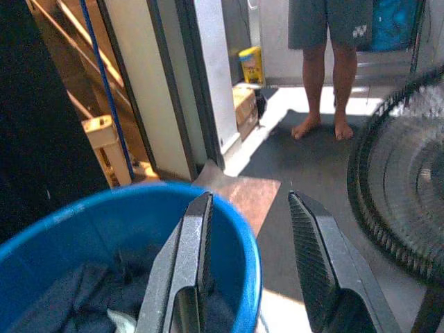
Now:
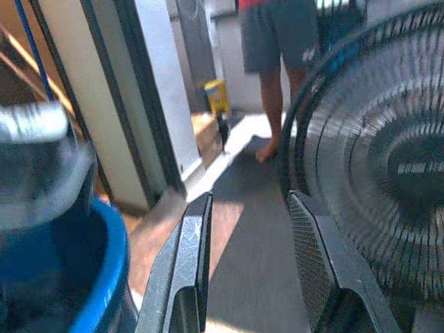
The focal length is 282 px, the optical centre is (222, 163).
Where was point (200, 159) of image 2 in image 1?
[238, 133]
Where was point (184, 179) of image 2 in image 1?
[223, 152]
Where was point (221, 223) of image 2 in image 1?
[259, 198]
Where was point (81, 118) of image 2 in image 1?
[130, 89]
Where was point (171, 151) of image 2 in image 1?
[213, 125]
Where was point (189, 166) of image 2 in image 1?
[228, 140]
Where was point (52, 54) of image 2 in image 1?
[105, 25]
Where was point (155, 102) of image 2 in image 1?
[202, 77]
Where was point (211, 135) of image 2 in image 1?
[249, 109]
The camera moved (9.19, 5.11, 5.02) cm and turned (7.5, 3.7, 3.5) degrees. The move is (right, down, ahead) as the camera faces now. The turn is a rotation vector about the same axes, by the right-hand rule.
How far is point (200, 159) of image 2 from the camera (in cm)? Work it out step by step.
Same point in image 1: (238, 133)
Lens distortion: small
With the camera's turn undone = (238, 133) rotated by (-7.5, -3.7, -3.5) degrees = (219, 170)
Shift in x = 219 − 200 = 19 px
Pixels from centre = 219 − 222 = -3 px
Depth = (focal length × move right − pixels from centre × move ahead) ÷ shift = (282 × 9.19 − (-3) × 5.02) ÷ 19 = (2591.58 − (-15.06)) ÷ 19 = 2606.64 ÷ 19 = 137.2 cm
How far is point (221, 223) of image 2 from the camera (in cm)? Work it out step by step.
Same point in image 1: (259, 198)
Lens distortion: small
With the camera's turn undone = (259, 198) rotated by (-7.5, -3.7, -3.5) degrees = (245, 234)
Shift in x = 245 − 221 = 24 px
Pixels from centre = 245 − 222 = 23 px
Depth = (focal length × move right − pixels from centre × move ahead) ÷ shift = (282 × 9.19 − 23 × 5.02) ÷ 24 = (2591.58 − 115.46) ÷ 24 = 2476.12 ÷ 24 = 103.2 cm
